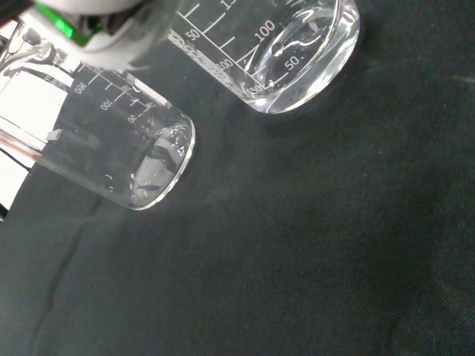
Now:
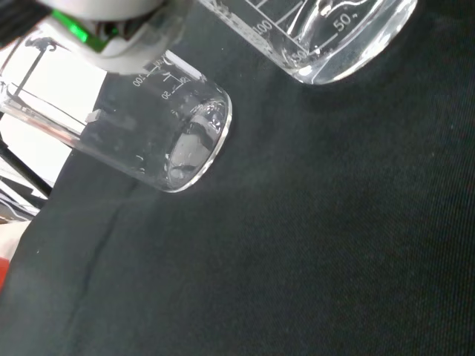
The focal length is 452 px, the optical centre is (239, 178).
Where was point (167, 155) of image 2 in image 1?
[132, 175]
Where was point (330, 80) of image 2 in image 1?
[282, 110]
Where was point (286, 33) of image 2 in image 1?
[244, 69]
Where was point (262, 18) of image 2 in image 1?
[224, 57]
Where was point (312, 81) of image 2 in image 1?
[266, 111]
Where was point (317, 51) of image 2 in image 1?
[271, 86]
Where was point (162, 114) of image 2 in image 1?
[130, 137]
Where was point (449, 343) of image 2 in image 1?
[377, 326]
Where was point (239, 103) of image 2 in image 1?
[201, 128]
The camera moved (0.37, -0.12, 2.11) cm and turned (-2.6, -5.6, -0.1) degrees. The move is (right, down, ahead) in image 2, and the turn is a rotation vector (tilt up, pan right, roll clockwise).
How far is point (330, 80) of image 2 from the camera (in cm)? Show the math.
Match in image 1: (282, 110)
Lens distortion: small
With the camera's turn undone = (282, 110) rotated by (2.6, 5.6, 0.1) degrees = (328, 88)
Parallax in y = 88 - 80 = 8 px, too small to triangulate
Depth by eye: about 17.1 cm
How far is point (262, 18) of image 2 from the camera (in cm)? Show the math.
Match in image 1: (224, 57)
Lens distortion: small
With the camera's turn undone = (224, 57) rotated by (2.6, 5.6, 0.1) degrees = (269, 35)
Parallax in y = 35 - 18 = 17 px
Pixels from centre = 35 - 178 = -143 px
Depth = (focal length * move down - pixels from centre * move ahead) / parallax = (452 * (-0.12) - (-143) * 2.11) / 17 = (-54.24 - (-301.73)) / 17 = 247.49 / 17 = 14.6 cm
